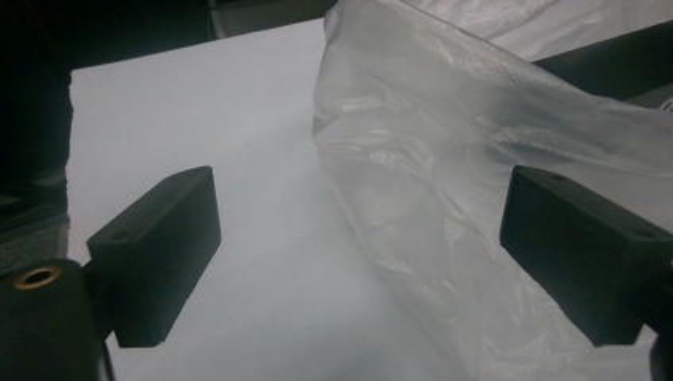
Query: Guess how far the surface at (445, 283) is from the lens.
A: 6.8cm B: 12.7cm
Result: B
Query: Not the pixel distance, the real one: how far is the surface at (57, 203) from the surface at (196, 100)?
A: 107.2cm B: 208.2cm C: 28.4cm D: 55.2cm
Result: A
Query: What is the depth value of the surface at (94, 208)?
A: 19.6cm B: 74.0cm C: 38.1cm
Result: A
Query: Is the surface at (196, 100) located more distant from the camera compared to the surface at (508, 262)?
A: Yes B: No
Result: A
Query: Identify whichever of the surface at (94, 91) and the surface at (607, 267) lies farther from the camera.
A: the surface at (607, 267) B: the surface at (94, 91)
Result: B
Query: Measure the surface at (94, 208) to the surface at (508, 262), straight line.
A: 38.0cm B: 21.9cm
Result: B
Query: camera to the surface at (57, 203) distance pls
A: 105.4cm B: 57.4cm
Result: A
